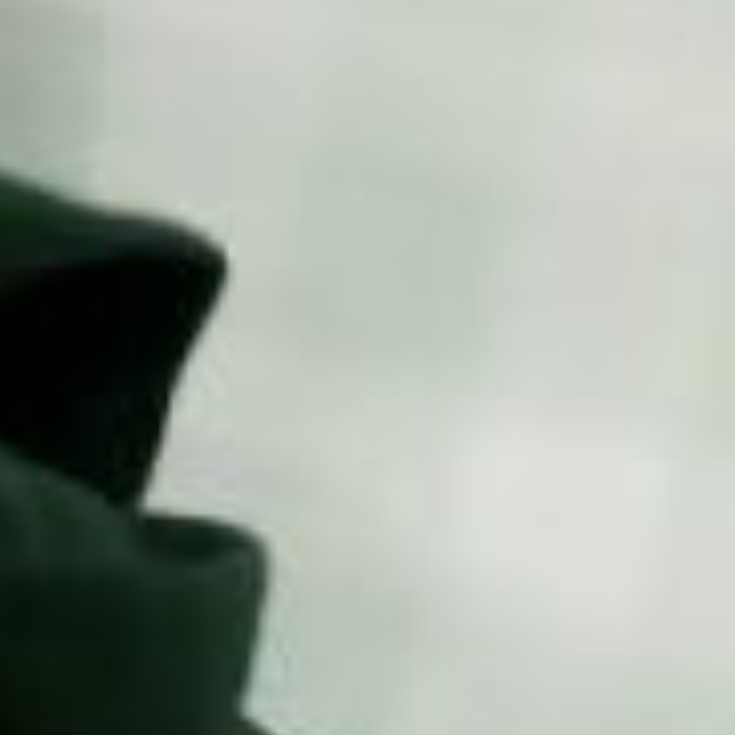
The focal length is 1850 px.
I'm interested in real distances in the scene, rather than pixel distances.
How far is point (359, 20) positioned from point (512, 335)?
2.64 inches

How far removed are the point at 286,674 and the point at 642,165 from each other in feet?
0.394

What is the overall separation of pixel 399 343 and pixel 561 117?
52 mm

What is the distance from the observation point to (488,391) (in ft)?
1.192

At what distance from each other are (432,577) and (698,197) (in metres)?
0.088

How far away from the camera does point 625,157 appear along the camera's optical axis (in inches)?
14.12

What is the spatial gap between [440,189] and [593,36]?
4.0 cm

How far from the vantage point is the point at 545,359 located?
363 millimetres

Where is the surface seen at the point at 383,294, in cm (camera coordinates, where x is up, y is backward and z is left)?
(1.4, -36.1, -0.3)

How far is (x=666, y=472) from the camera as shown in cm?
36.5

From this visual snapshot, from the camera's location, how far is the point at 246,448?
36.4 cm

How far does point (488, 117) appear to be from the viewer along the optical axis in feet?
1.173

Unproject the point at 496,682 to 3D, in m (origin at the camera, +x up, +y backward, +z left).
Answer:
(-0.062, -0.369, -0.025)

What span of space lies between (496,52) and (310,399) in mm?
75

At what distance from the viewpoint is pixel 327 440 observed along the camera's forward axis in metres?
0.364

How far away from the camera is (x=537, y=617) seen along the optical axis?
0.368 metres

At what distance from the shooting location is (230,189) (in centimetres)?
35.9

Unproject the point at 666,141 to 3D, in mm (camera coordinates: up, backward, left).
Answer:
(42, -358, -55)
